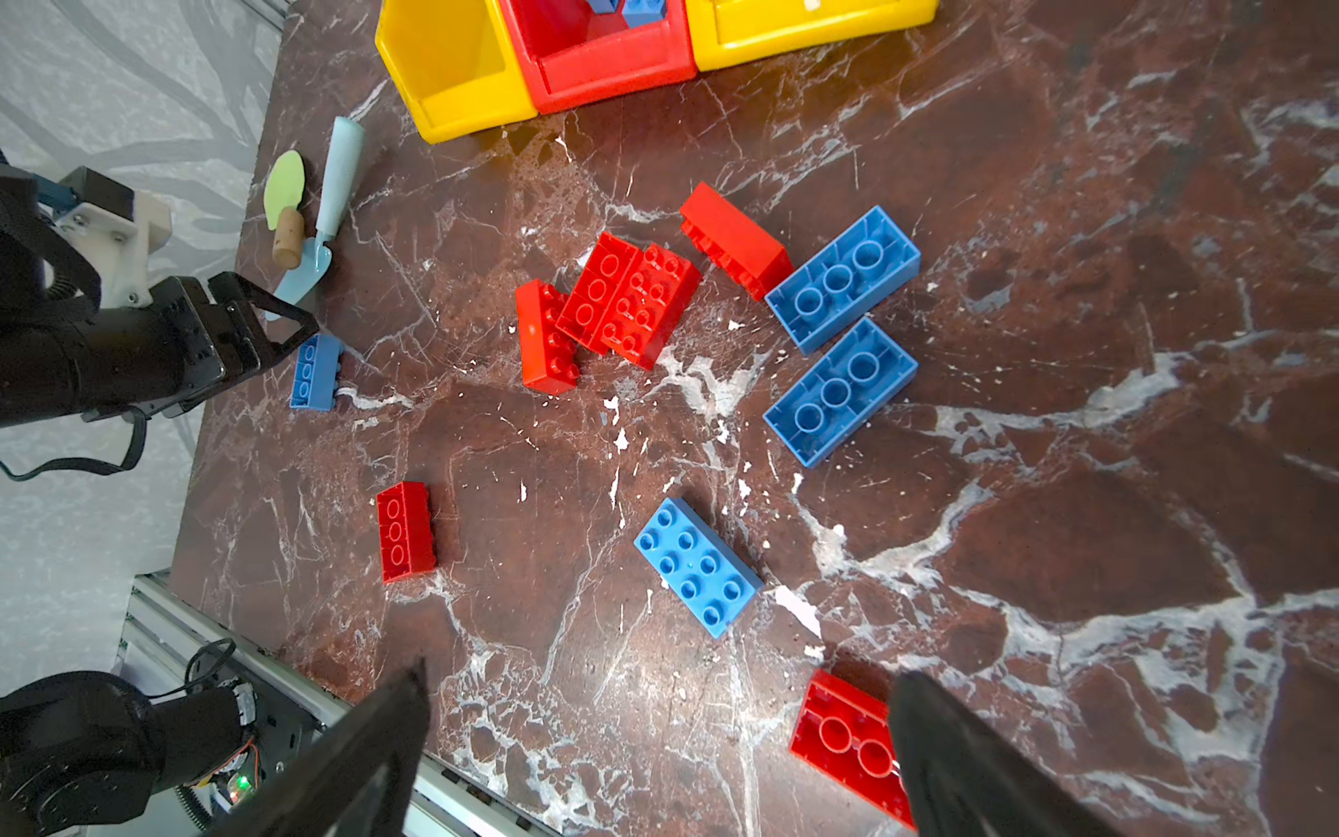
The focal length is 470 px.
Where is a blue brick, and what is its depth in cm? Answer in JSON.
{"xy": [867, 263], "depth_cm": 23.3}
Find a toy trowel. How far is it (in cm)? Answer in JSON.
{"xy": [346, 137], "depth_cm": 44.6}
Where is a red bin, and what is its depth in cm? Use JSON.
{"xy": [588, 59], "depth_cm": 29.5}
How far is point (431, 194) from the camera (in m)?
0.419
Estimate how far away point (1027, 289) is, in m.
0.211
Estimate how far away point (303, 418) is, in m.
0.464
